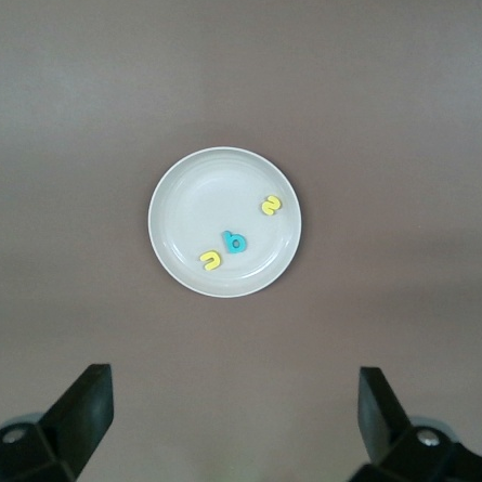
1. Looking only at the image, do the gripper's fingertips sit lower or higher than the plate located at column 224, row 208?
lower
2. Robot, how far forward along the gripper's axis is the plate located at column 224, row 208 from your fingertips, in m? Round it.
~0.40 meters
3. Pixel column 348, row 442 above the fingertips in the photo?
no
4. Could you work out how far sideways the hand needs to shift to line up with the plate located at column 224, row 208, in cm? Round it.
4 centimeters left
